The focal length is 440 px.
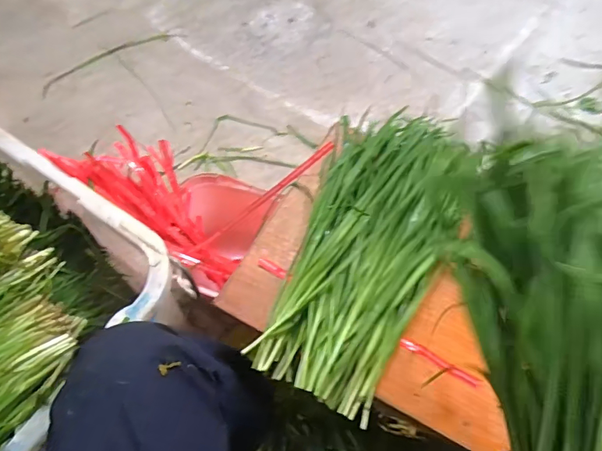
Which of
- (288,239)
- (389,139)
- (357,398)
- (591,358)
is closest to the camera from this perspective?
(591,358)

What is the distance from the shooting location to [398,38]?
4.281ft

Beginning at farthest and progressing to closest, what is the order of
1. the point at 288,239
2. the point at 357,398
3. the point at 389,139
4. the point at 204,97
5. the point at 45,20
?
the point at 45,20
the point at 204,97
the point at 389,139
the point at 288,239
the point at 357,398

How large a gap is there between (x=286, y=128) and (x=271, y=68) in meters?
0.311

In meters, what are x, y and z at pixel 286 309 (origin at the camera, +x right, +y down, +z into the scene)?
(-0.018, 0.104, 0.543)

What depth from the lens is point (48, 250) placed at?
64.5 cm

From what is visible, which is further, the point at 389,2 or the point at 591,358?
the point at 389,2

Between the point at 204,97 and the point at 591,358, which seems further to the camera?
the point at 204,97

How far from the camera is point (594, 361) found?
10.66 inches

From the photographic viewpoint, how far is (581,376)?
0.894 ft

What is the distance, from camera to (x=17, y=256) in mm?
625

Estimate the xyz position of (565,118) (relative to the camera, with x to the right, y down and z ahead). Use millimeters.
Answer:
(675, -273, 1123)

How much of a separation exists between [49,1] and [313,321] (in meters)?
1.372

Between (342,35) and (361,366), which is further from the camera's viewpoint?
(342,35)

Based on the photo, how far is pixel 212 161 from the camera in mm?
1063

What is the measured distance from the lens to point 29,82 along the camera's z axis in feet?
3.694

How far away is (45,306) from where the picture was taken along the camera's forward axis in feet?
1.909

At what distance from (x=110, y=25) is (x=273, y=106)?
2.040ft

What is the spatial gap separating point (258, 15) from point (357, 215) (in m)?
1.012

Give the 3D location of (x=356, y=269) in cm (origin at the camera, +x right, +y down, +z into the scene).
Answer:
(7.0, 5.6, 56.1)

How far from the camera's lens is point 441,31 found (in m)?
1.331

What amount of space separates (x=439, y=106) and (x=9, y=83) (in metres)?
1.097

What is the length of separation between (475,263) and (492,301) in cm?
2.7
